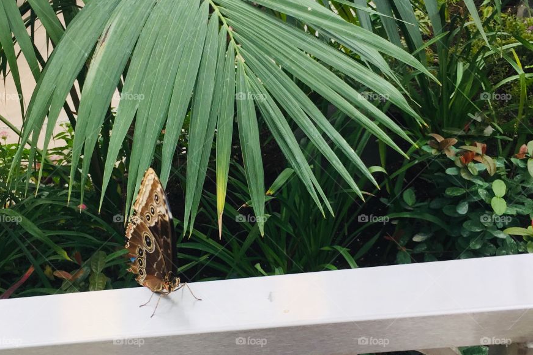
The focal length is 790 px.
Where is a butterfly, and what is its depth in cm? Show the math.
Pixel: (153, 239)
Edge pixels: (147, 171), (155, 311)
Size in the image = √((155 − 147)² + (311 − 171)²) = 140 px
Actual size ≈ 9.2 cm
Depth = focal length × actual size / size in the image = 790 × 9.2 / 140 = 51.9 cm
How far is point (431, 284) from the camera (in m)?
0.463
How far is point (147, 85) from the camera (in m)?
0.580
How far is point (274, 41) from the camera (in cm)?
61.4
